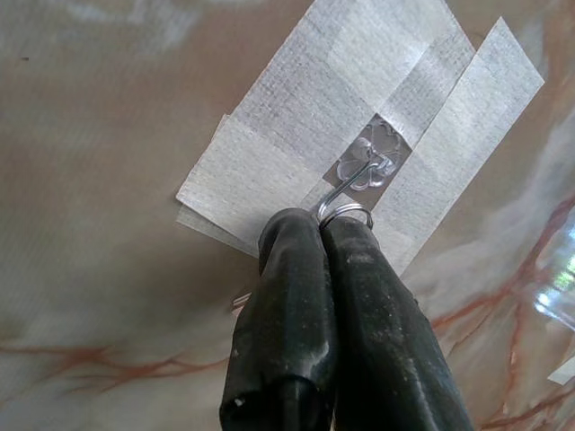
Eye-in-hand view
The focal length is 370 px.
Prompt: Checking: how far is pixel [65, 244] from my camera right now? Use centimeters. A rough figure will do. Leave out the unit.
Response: 9

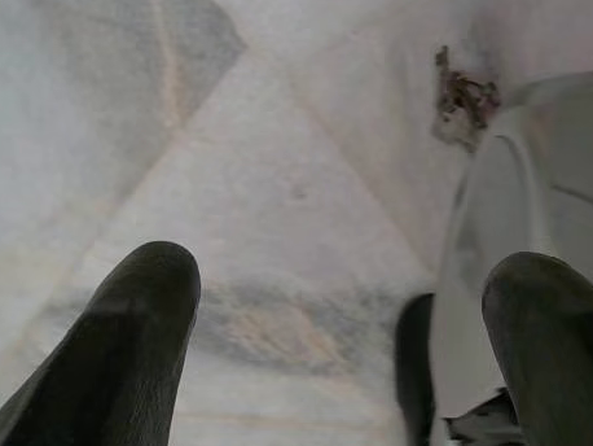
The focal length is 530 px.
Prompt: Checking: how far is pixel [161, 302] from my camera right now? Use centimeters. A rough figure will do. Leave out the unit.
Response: 8

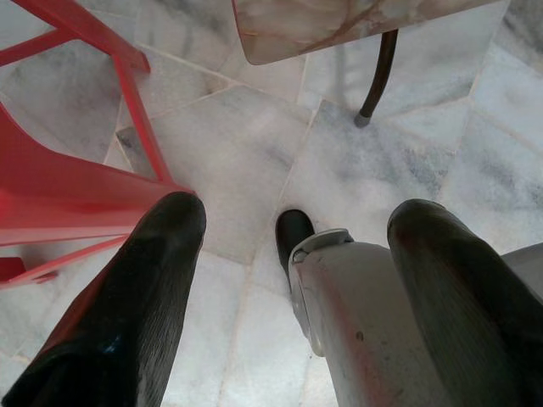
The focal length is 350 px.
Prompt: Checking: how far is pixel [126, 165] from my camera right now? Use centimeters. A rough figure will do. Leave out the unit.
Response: 63

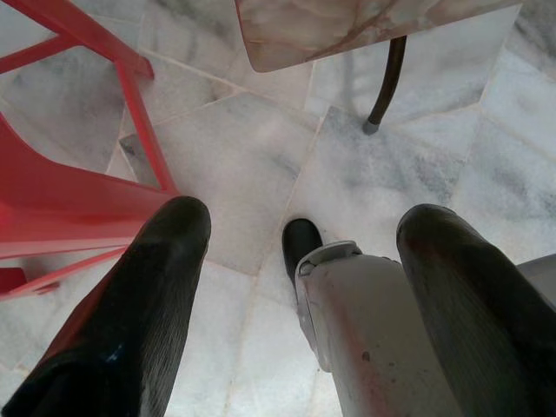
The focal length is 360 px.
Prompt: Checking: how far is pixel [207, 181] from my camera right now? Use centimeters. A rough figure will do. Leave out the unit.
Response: 63

